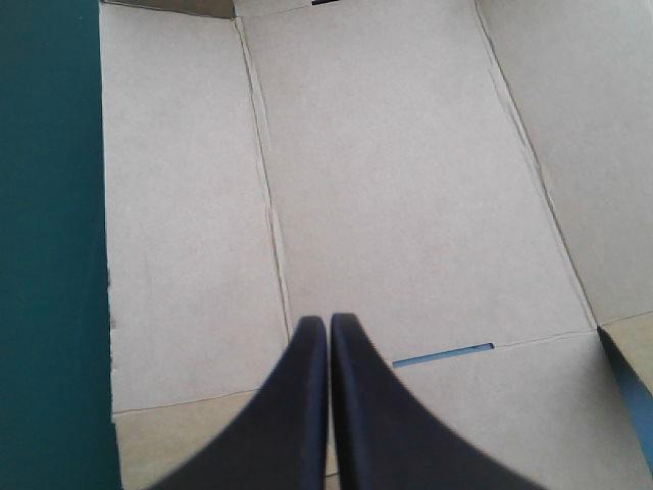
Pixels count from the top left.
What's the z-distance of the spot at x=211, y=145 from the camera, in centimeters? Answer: 33.4 centimeters
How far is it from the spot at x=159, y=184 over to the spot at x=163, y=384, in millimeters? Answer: 118 millimeters
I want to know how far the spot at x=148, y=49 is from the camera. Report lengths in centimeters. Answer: 35.2 centimeters
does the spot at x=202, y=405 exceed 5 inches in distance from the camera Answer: yes
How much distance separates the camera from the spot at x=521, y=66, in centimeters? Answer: 34.1 centimeters
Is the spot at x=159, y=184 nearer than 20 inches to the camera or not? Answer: yes
